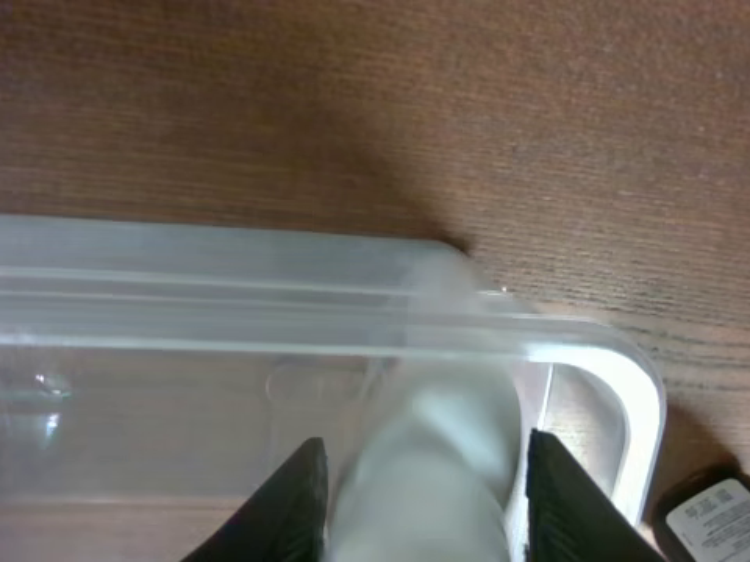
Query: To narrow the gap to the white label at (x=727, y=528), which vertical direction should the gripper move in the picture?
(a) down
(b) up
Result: (a) down
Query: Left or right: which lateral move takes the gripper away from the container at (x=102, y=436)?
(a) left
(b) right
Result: (b) right
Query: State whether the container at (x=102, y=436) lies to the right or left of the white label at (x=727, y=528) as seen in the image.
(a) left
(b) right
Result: (a) left
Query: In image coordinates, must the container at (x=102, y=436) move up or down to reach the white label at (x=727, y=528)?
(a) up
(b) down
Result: (b) down
